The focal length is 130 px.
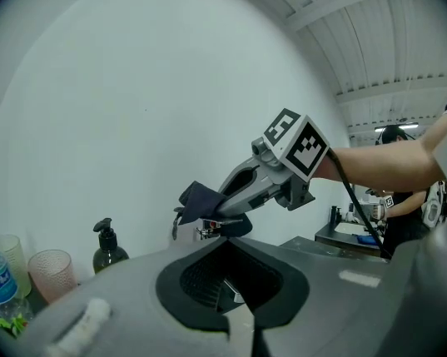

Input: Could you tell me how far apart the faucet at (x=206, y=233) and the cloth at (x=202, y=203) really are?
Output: 60 mm
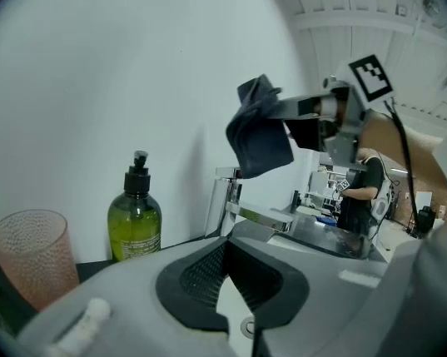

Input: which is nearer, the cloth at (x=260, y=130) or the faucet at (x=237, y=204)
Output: the cloth
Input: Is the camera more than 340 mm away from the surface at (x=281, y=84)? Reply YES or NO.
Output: YES
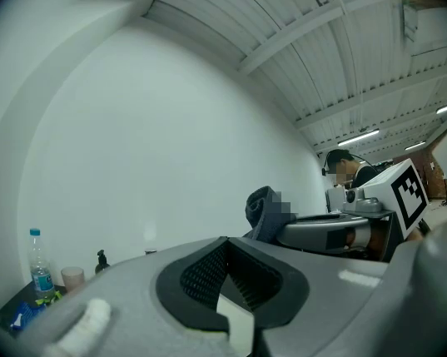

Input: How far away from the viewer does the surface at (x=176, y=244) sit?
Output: 474 mm
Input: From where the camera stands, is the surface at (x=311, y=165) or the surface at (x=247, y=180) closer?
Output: the surface at (x=247, y=180)
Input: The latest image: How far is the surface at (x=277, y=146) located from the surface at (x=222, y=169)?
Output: 960 mm
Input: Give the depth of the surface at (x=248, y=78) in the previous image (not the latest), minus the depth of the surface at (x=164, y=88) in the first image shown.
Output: 98 mm
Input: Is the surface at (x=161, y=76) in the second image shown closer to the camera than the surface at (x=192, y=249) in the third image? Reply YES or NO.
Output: NO
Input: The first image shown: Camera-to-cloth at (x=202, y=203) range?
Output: 187 mm
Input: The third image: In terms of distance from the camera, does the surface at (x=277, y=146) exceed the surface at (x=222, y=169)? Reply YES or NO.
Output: YES
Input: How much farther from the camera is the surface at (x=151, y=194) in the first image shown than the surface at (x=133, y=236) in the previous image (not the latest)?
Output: 135 mm
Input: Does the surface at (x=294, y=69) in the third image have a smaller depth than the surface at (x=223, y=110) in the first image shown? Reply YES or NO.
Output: NO
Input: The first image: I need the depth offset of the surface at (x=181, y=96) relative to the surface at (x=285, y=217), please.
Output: -213 mm
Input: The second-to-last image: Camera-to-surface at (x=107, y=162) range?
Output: 136 mm
